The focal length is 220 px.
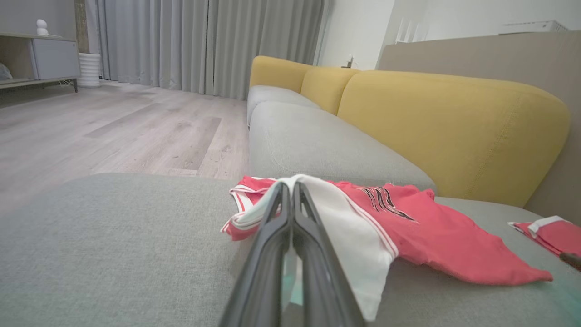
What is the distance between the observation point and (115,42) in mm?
2815

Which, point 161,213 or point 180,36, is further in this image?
point 180,36

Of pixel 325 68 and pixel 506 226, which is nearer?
pixel 506 226

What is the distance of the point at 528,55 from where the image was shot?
753 mm

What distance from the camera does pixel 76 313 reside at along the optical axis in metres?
0.16

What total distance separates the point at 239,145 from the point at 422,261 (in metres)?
1.50

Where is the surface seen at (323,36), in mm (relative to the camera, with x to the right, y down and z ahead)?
(467, -1891, 3020)

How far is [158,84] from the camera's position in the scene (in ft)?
10.30

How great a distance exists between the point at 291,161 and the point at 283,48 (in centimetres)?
321.7

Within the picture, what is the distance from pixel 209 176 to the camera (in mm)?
1118

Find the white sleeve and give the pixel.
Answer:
[349, 227]

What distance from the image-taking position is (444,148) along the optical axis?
0.73 meters

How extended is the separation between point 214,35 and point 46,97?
2048mm

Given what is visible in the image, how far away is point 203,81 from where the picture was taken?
127.18 inches

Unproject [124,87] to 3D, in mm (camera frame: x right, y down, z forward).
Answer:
(-2102, -1088, 2740)

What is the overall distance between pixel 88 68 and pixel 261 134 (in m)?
2.67

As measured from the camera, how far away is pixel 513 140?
0.58 meters

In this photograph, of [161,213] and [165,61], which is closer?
[161,213]
